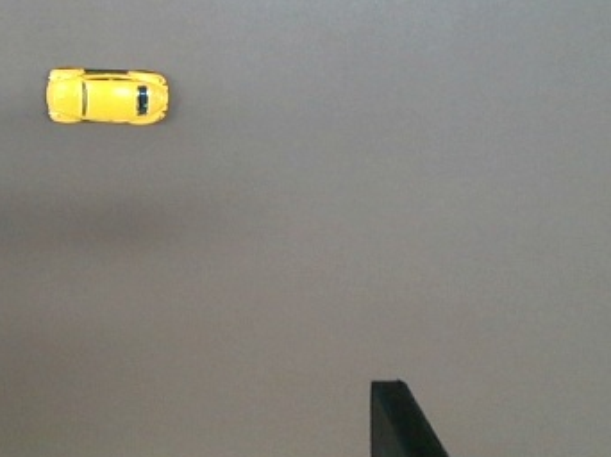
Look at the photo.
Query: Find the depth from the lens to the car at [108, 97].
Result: 57.5 centimeters
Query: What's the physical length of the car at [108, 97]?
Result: 10.4 centimeters
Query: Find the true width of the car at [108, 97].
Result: 4.4 centimeters
